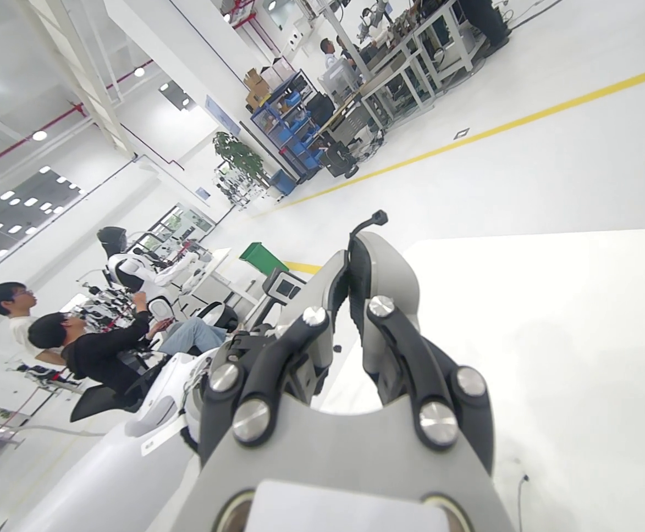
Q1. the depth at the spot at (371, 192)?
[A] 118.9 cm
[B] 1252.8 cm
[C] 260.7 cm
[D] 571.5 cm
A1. C

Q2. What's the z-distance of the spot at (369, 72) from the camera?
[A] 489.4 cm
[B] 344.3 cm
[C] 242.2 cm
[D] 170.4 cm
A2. B

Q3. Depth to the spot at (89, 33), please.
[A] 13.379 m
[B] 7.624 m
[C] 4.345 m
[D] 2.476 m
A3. C

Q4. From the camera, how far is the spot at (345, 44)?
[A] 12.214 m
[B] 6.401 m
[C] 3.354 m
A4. C

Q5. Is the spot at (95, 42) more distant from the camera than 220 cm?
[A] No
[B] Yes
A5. B

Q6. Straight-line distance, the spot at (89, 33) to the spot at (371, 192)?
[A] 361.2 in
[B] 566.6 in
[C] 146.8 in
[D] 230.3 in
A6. D

